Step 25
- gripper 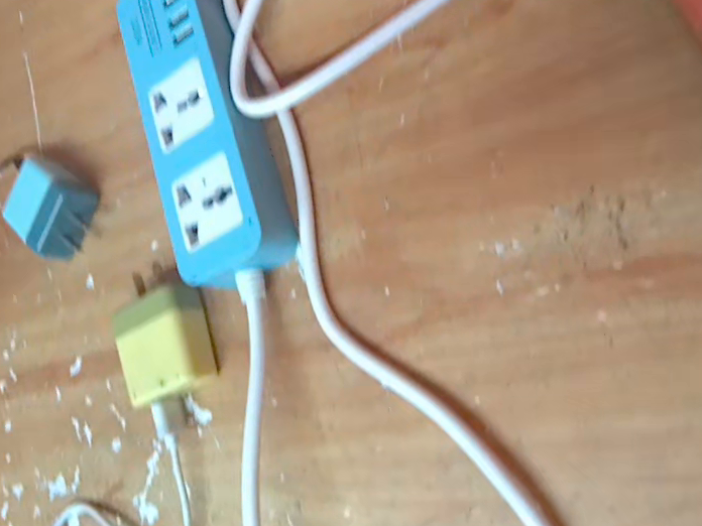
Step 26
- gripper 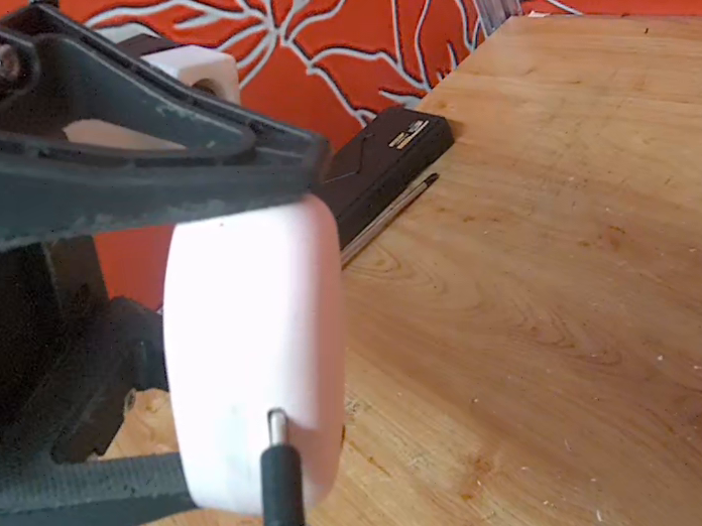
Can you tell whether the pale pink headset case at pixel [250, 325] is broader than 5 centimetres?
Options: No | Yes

No

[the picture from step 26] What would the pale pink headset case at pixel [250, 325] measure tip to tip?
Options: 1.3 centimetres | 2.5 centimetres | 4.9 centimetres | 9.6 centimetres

4.9 centimetres

